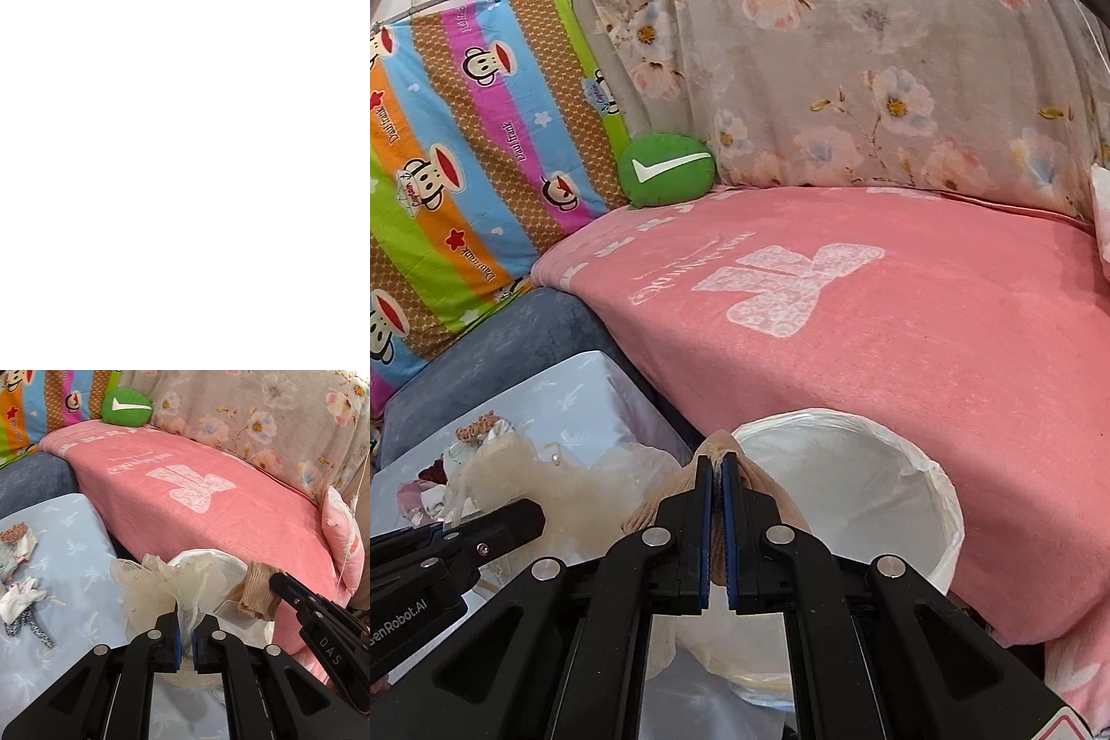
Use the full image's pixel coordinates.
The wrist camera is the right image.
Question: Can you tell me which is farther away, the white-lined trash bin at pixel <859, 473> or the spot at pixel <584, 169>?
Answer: spot at pixel <584, 169>

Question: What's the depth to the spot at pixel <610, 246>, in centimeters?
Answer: 85.9

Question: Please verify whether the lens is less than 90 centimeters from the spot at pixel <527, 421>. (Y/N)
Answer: Y

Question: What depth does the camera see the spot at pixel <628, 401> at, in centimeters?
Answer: 49.8

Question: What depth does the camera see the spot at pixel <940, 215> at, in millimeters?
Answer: 572

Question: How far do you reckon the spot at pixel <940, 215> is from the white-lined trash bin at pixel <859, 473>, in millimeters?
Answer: 547

